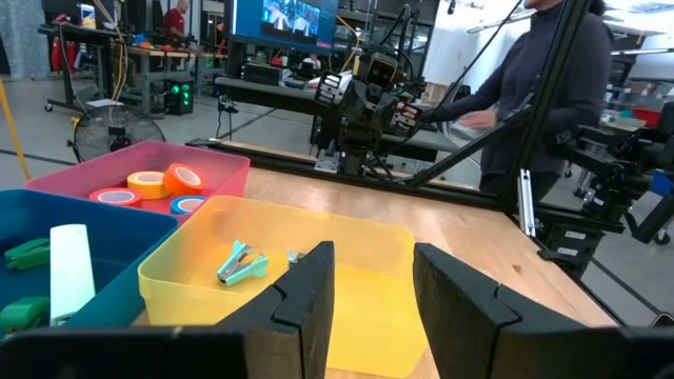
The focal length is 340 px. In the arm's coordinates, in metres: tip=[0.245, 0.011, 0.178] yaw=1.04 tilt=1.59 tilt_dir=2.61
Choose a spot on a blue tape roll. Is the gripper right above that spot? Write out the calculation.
Blue tape roll: at (179, 205)
Going straight down, the gripper lands: below the image
Offset right in the image ≈ -0.211 m
Offset up in the image ≈ 0.341 m
Image right, in the arm's axes = (cos(yaw), sin(yaw)) = (cos(1.04), sin(1.04)) = (0.506, 0.862)
Image up, in the arm's axes = (-sin(yaw), cos(yaw)) = (-0.862, 0.506)
Move = offset right × image right + offset up × image up = -0.211 × (0.506, 0.862) + 0.341 × (-0.862, 0.506) = (-0.401, -0.009) m
Goal = tip + move = (0.245, 0.011) + (-0.401, -0.009) = (-0.156, 0.002) m
Length of the move = √((-0.401)² + (-0.009)²) = 0.401 m
Lined up (within 0.02 m)? 0.401 ≥ 0.02, so no
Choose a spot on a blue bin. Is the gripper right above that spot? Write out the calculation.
Blue bin: at (127, 231)
Going straight down, the gripper lands: below the image
Offset right in the image ≈ -0.218 m
Offset up in the image ≈ 0.233 m
Image right, in the arm's axes = (cos(yaw), sin(yaw)) = (cos(1.04), sin(1.04)) = (0.506, 0.862)
Image up, in the arm's axes = (-sin(yaw), cos(yaw)) = (-0.862, 0.506)
Move = offset right × image right + offset up × image up = -0.218 × (0.506, 0.862) + 0.233 × (-0.862, 0.506) = (-0.311, -0.070) m
Goal = tip + move = (0.245, 0.011) + (-0.311, -0.070) = (-0.066, -0.059) m
Length of the move = √((-0.311)² + (-0.070)²) = 0.319 m
Lined up (within 0.02 m)? 0.319 ≥ 0.02, so no
